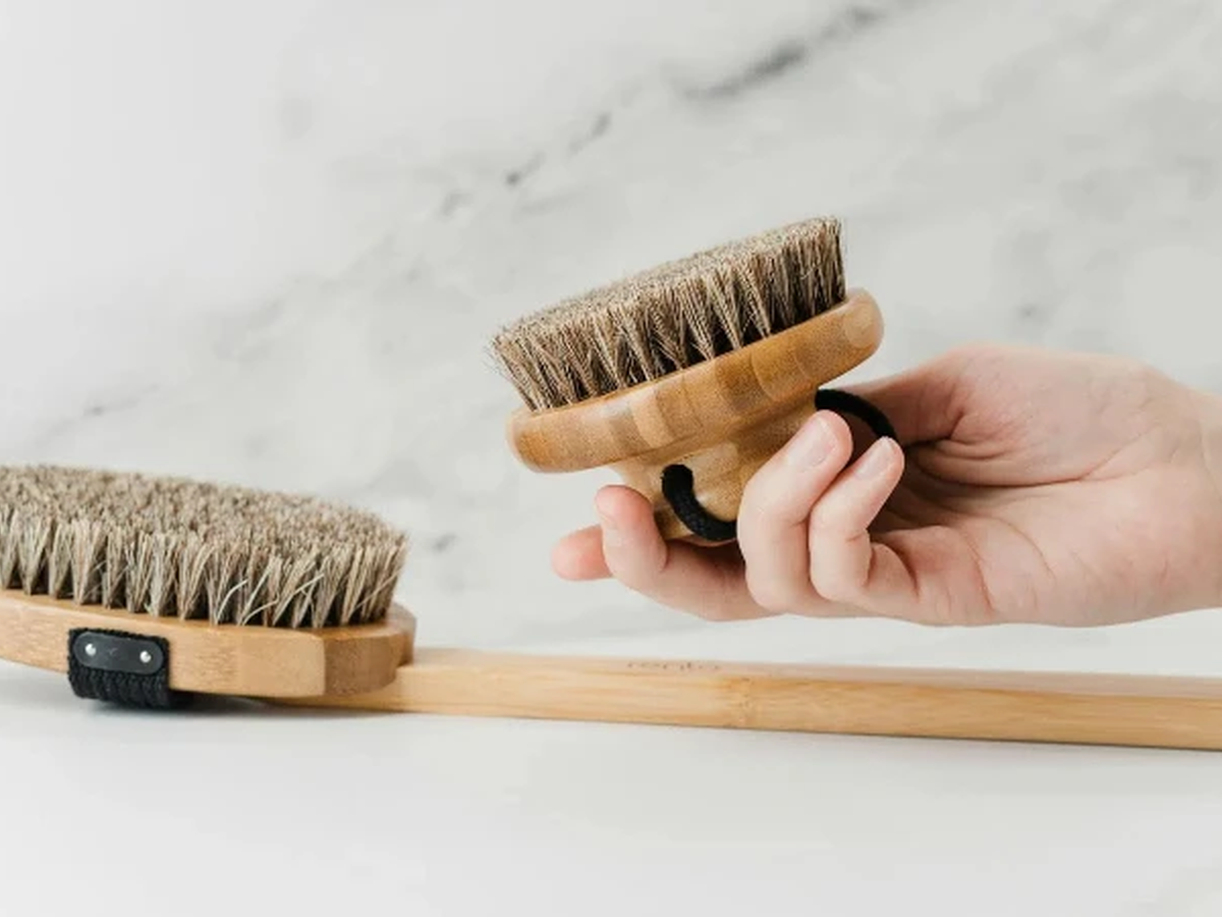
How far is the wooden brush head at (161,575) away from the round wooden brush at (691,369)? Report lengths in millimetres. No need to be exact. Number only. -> 151
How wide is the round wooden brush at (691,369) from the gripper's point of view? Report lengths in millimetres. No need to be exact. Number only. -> 83
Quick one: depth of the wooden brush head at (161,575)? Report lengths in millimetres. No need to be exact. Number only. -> 655
